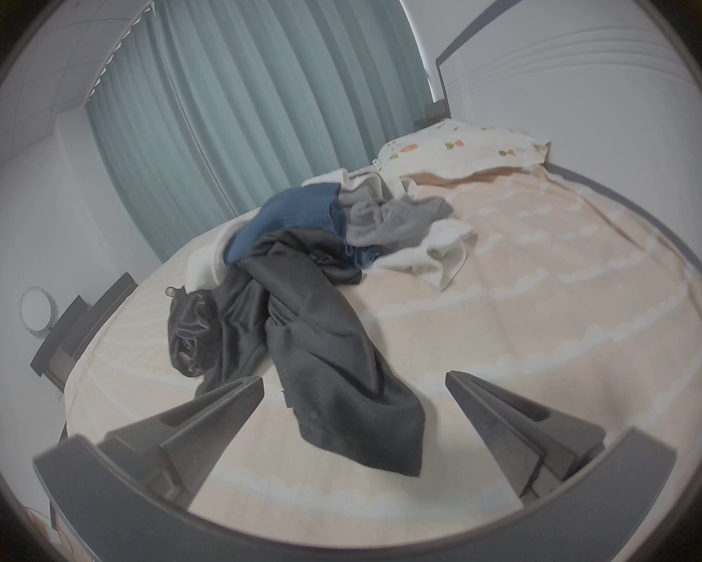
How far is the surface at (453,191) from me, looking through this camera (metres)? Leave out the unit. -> 0.353
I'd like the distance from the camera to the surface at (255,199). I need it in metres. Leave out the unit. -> 1.470
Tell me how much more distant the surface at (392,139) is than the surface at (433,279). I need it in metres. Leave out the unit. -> 0.973
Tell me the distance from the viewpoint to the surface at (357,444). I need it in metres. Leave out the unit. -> 0.099
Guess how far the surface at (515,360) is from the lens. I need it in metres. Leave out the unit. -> 0.113
